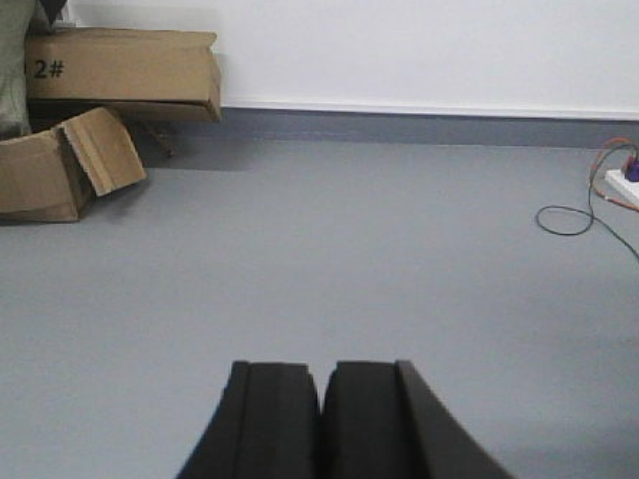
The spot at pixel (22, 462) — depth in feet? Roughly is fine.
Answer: 4 ft.
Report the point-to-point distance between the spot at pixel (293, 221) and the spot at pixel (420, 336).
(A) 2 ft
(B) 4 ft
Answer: (A)
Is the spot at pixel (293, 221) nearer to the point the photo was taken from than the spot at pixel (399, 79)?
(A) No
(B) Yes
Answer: (B)
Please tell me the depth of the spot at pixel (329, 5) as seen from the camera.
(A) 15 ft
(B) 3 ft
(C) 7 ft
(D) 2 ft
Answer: (C)
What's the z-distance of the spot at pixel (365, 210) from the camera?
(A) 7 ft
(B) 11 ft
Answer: (A)
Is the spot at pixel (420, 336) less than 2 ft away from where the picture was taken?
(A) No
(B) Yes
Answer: (A)
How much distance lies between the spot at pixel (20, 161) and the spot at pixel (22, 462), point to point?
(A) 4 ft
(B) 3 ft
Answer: (B)
